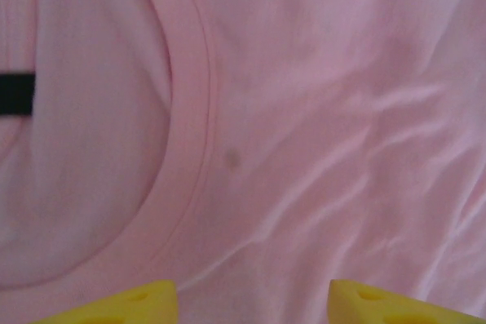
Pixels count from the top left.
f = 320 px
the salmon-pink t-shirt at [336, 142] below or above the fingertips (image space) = Above.
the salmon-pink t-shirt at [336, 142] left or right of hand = Right.
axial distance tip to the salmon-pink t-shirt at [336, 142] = 6.9 centimetres.
